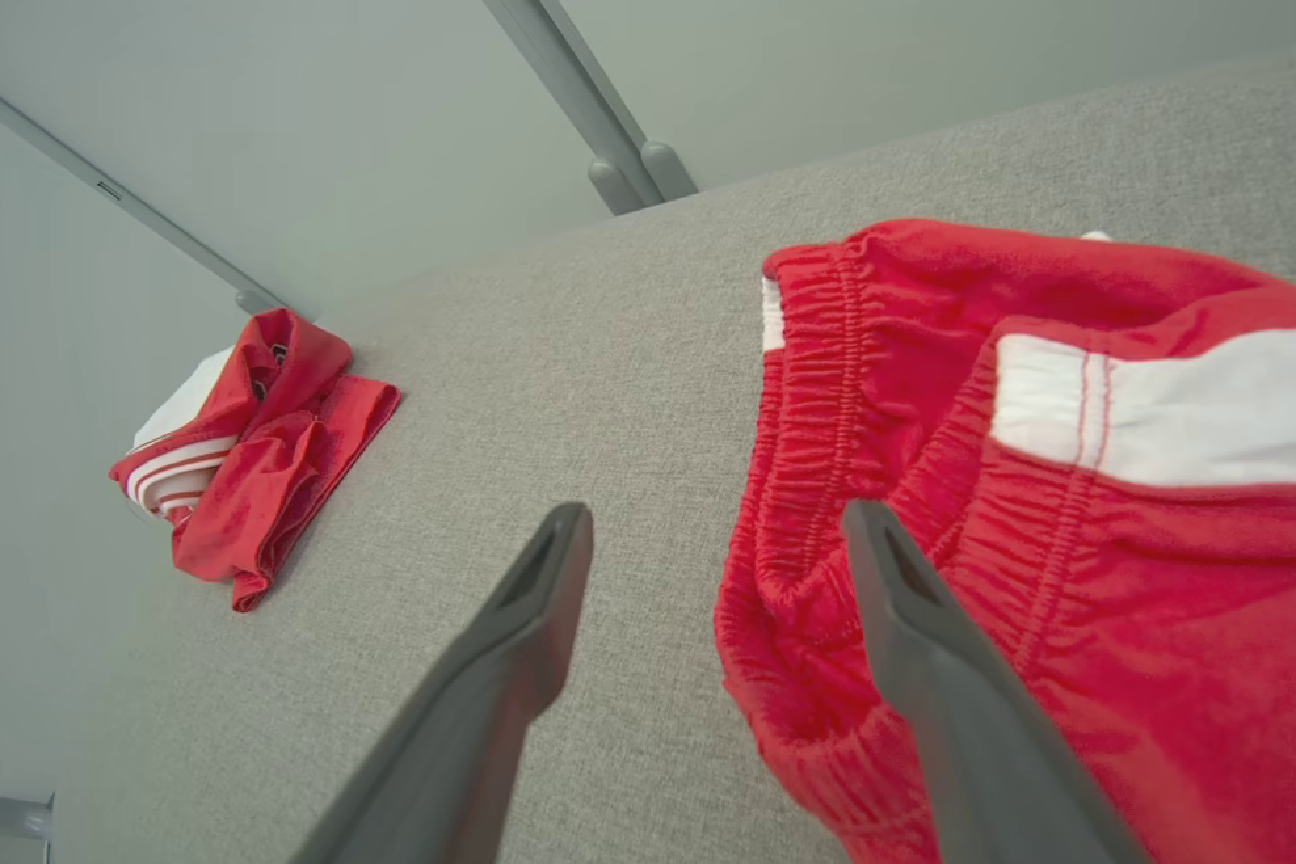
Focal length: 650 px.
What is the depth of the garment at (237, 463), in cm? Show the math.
True size ~ 16.0 cm
Opposite edges: (172, 553), (331, 334)
Size in the image = sqrt((331 - 172)**2 + (553 - 334)**2) = 271 px
Depth = focal length * true size / size in the image = 650 * 16.0 / 271 = 38.4 cm
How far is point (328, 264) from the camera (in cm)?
100.5
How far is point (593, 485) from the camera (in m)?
0.254
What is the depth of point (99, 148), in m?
0.900
